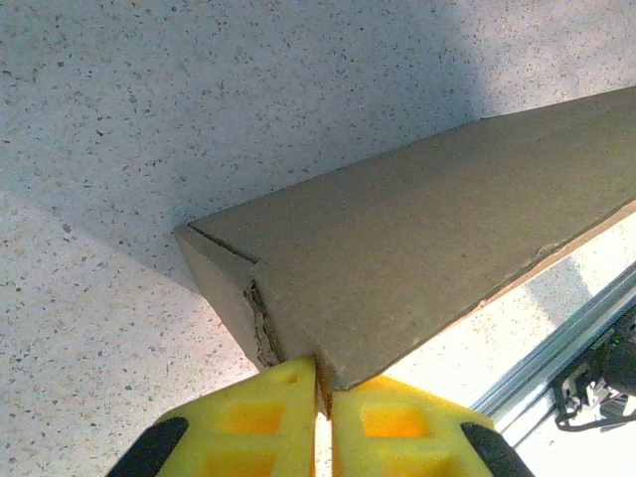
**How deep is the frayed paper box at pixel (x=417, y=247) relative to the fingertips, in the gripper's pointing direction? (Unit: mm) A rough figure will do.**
35 mm

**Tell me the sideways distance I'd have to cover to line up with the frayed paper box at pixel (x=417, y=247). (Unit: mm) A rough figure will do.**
28 mm right

